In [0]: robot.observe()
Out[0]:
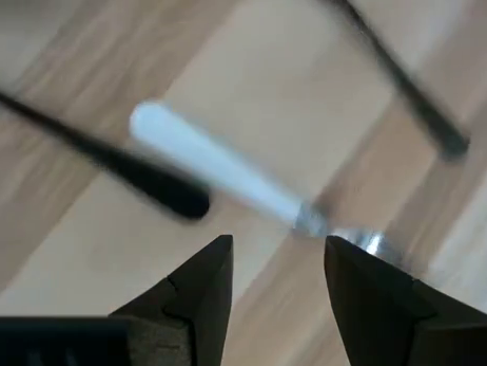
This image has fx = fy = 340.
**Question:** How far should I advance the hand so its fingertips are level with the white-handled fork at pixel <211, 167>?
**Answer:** 5.0 cm.

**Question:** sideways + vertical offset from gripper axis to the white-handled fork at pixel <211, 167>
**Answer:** 2.6 cm to the left and 1.3 cm up, roughly.

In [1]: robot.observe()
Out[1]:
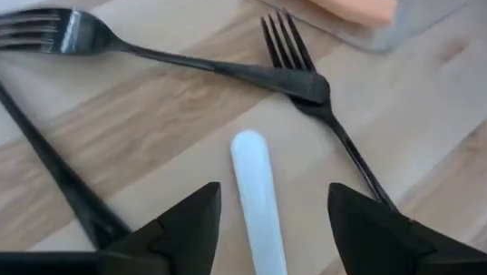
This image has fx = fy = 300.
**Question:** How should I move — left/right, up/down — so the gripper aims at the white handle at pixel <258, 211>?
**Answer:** 0.5 cm to the left and 2.3 cm down in the end effector's frame.

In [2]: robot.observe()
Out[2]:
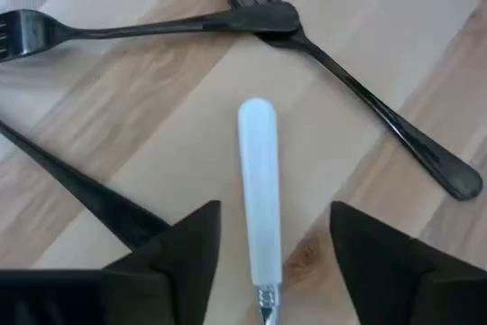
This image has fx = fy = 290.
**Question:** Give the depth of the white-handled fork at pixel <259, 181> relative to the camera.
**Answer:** It's 13.4 cm away.

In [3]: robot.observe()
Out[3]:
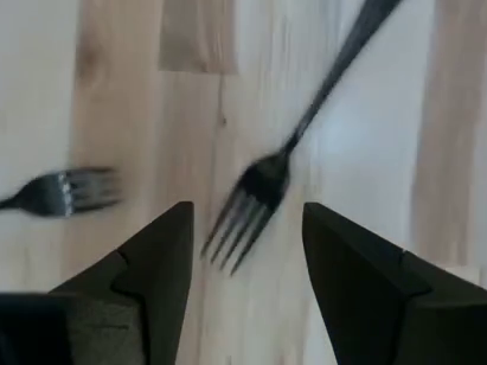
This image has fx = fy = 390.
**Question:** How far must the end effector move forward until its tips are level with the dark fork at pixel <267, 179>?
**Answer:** 8.5 cm.

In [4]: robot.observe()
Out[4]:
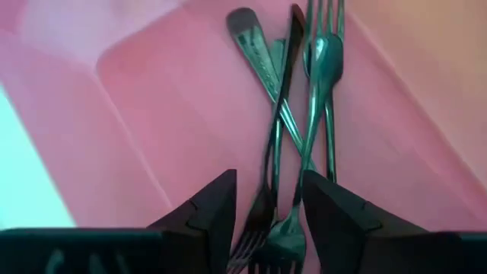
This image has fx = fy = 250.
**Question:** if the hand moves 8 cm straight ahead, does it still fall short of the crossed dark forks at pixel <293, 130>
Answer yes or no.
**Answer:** No

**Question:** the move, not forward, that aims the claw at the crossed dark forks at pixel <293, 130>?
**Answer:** Slide 1.7 cm to the right and 0.9 cm up.

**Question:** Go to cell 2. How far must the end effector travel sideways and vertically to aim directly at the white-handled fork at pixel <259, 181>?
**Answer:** You'd go 0.5 cm to the left and 0.1 cm up.

